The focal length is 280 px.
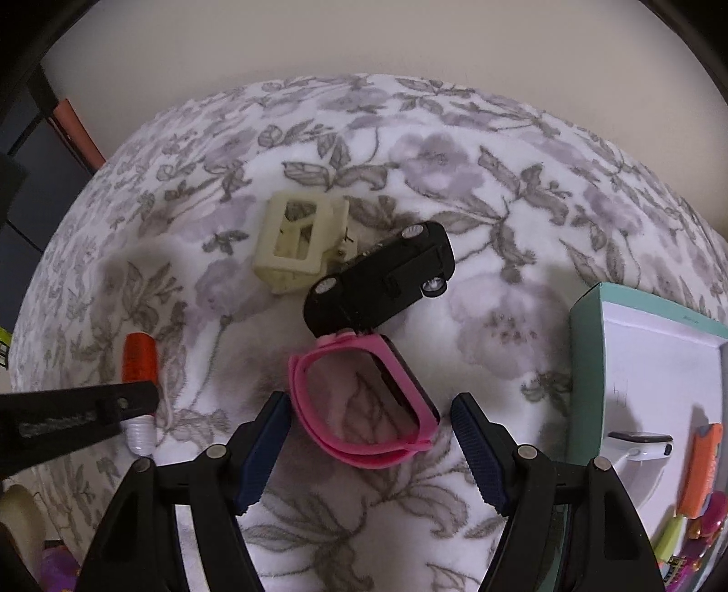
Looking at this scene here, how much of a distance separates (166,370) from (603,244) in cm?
29.0

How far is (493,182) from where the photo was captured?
0.520 ft

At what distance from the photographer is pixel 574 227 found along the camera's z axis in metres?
0.14

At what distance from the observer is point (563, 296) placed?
127 mm

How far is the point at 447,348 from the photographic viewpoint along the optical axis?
0.12m

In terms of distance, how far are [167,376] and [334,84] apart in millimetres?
343

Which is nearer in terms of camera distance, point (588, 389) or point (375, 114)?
point (588, 389)

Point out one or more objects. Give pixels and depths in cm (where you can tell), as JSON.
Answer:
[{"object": "white watch", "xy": [641, 442]}, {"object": "black toy car", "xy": [387, 278], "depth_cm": 11.5}, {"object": "cream hair clip", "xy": [296, 237], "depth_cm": 13.0}, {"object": "teal box", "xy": [587, 327], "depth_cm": 10.2}, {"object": "pink watch", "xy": [400, 373], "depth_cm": 10.4}]

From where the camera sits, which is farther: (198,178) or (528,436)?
(198,178)

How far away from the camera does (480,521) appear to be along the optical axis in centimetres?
9.4

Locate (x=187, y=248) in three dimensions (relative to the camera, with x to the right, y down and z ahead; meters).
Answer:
(-0.131, -0.052, 0.166)

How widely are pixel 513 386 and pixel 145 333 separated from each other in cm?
20.7

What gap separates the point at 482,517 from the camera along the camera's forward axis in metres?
0.10

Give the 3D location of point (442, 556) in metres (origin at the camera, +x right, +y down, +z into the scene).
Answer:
(0.033, 0.106, 0.090)

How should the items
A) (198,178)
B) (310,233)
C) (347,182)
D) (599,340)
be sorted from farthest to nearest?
(198,178), (347,182), (310,233), (599,340)

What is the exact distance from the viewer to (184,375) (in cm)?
13.3

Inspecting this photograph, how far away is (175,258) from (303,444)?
15.8cm

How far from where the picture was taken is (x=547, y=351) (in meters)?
0.12
